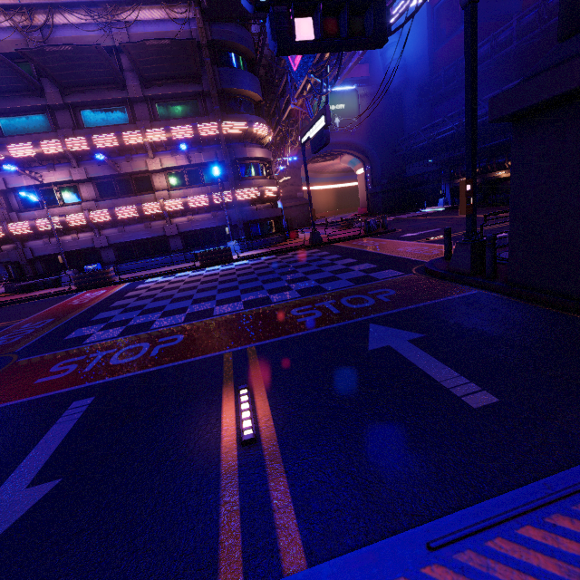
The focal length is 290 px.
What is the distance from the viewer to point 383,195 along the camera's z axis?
156 feet

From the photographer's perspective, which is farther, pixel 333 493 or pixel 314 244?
pixel 314 244

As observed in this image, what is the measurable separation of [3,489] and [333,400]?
4.07 meters

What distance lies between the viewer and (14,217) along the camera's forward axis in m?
19.8

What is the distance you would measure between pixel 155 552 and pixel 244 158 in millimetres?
23623

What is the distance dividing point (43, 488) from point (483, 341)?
6.37 meters

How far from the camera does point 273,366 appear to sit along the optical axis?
5141 millimetres

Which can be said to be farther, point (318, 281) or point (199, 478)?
point (318, 281)

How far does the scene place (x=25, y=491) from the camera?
10.8 feet

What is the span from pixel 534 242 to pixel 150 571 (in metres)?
7.71

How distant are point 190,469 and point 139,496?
0.53m

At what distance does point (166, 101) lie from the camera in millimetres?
20797

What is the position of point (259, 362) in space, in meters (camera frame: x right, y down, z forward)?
(-0.56, 1.34, 5.39)

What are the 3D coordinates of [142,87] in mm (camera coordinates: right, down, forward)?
(-10093, -13881, 19875)

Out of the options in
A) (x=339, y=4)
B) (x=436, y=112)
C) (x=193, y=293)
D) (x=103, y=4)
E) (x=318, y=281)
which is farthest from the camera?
(x=436, y=112)

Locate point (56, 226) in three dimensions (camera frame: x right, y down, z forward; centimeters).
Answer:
(-1602, -439, 1991)

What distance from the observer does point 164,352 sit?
6578 mm

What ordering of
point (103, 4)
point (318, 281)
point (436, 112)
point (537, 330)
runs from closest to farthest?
point (537, 330) → point (318, 281) → point (103, 4) → point (436, 112)

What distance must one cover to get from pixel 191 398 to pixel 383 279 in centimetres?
701

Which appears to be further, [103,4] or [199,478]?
[103,4]

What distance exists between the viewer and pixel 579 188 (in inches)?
195

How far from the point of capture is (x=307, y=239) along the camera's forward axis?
24594mm

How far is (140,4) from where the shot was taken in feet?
60.6
